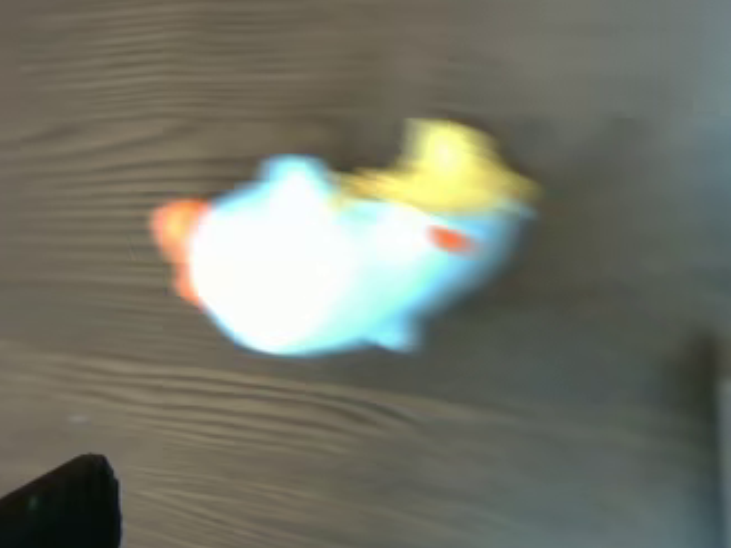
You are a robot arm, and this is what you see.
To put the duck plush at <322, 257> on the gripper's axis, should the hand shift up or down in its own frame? down
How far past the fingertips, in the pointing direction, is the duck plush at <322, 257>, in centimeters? about 17 centimeters
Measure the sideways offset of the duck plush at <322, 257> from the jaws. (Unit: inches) 2 inches to the left
